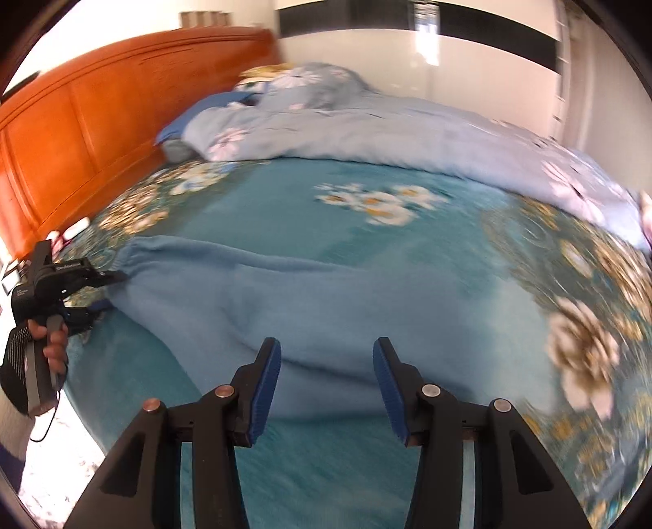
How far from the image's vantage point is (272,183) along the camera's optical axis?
0.476 m

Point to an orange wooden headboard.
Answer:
(81, 122)

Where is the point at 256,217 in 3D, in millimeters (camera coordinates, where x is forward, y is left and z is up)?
(389, 111, 98)

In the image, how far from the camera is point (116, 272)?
10.29 inches

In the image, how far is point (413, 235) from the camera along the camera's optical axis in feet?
1.056

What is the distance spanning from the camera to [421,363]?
0.190 m

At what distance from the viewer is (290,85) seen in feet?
2.644

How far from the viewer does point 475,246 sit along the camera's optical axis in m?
0.292

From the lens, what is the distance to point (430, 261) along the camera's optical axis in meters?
0.281

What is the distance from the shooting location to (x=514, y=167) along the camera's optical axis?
0.386m

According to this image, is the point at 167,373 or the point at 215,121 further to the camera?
the point at 215,121

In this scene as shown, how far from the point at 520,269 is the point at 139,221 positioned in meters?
0.727

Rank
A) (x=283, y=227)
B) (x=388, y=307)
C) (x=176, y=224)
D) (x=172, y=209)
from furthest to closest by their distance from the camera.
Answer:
1. (x=172, y=209)
2. (x=176, y=224)
3. (x=283, y=227)
4. (x=388, y=307)

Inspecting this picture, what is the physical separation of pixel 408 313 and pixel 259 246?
0.704 ft

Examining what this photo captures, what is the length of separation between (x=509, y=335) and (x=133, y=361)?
1.322 ft

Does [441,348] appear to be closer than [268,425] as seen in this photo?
No

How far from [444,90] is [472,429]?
191.2cm

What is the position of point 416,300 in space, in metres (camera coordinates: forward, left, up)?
(0.233, -0.091, -0.023)
